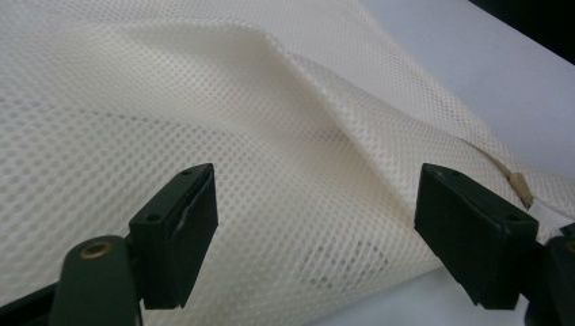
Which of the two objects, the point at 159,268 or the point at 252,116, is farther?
the point at 252,116

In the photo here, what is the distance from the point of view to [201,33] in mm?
184

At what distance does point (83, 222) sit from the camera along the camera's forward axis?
0.351ft

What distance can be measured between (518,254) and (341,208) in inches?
3.80

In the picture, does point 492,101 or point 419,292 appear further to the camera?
point 492,101

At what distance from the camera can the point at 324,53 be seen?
0.843 feet

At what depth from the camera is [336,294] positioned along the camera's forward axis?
5.04 inches

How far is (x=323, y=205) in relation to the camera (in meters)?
0.158

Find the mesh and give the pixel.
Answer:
(202, 102)

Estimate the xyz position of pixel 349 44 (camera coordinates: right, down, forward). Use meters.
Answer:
(0.057, -0.110, 0.271)

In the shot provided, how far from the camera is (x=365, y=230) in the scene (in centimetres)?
14.9

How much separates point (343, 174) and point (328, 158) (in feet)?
0.047

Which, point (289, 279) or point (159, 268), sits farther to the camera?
point (289, 279)

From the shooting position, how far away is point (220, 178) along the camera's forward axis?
0.145 metres

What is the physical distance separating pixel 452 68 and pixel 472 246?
26.3 cm

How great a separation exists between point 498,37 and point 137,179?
0.403 meters

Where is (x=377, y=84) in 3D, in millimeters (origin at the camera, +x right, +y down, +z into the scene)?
(76, -66, 249)

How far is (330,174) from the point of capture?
17.5cm
